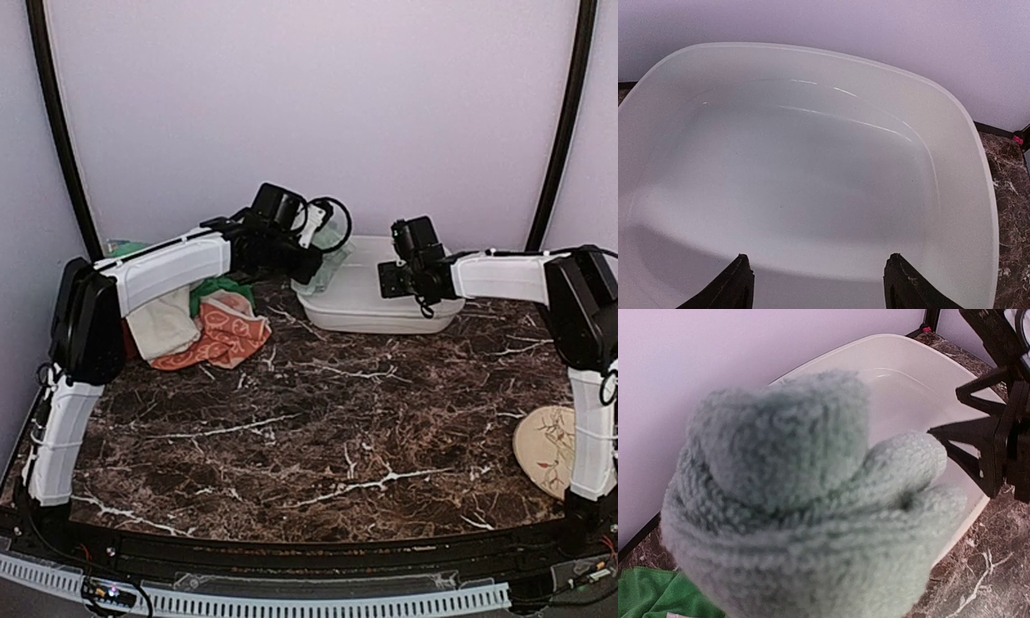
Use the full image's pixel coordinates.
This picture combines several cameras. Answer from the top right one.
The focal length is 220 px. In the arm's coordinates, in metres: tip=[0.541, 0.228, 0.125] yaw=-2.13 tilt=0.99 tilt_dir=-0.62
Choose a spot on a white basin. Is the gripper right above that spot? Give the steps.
White basin: pixel (968, 148)
Spot straight below the gripper: (808, 270)
Error right in the picture ≈ 0.150 m
Error up in the picture ≈ 0.095 m
Picture right, in the arm's axes = (cos(yaw), sin(yaw)) = (cos(-2.13), sin(-2.13)) = (-0.531, -0.848)
Picture up, in the arm's axes = (-sin(yaw), cos(yaw)) = (0.848, -0.531)
Move = error right × picture right + error up × picture up = 0.150 × (-0.531, -0.848) + 0.095 × (0.848, -0.531) = (0.001, -0.178) m
New position = tip + move = (0.541, 0.228) + (0.001, -0.178) = (0.542, 0.050) m
Length of the move = √(0.001² + (-0.178)²) = 0.178 m
Lined up (within 0.02 m)? 0.178 ≥ 0.02, so no
